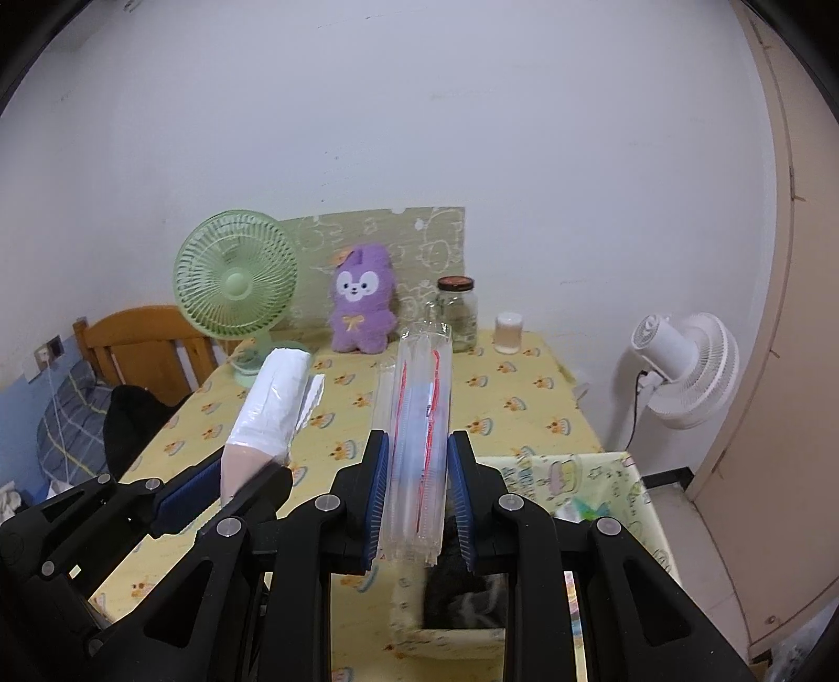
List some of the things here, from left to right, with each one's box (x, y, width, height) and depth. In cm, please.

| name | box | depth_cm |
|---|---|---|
| green electric fan | [174, 210, 128, 177] | 41.5 |
| purple plush toy | [330, 243, 67, 111] | 62.5 |
| fabric storage box | [390, 452, 289, 207] | 25.4 |
| glass jar | [427, 275, 50, 78] | 60.1 |
| white cup | [493, 312, 30, 43] | 60.6 |

